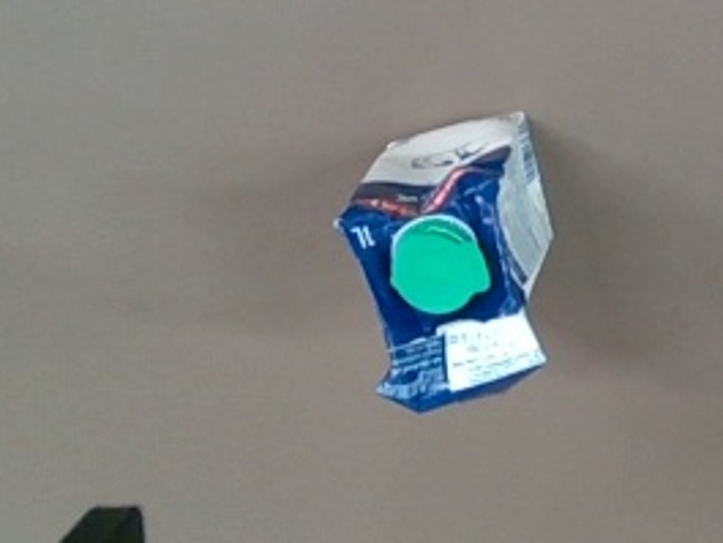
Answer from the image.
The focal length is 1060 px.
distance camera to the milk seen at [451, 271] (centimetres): 36.5
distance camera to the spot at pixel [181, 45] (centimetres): 56.8
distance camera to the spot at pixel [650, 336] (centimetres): 55.7
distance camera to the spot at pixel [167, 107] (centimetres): 57.8
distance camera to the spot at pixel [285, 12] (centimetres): 55.2
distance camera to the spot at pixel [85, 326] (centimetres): 61.9
